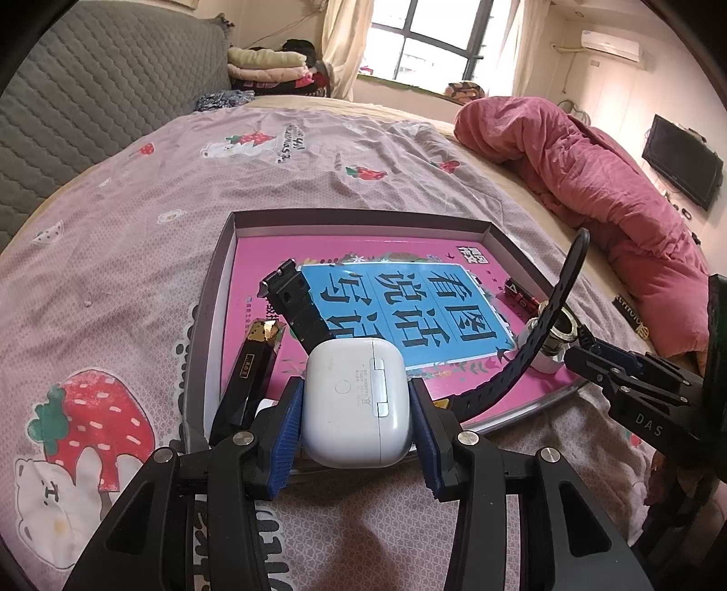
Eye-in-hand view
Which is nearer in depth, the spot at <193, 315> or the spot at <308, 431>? the spot at <308, 431>
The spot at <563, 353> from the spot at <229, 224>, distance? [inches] 12.3 inches
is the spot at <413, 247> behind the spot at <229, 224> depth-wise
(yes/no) yes
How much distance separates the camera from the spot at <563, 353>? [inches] 7.4 inches
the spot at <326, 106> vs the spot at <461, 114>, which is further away the spot at <326, 106>
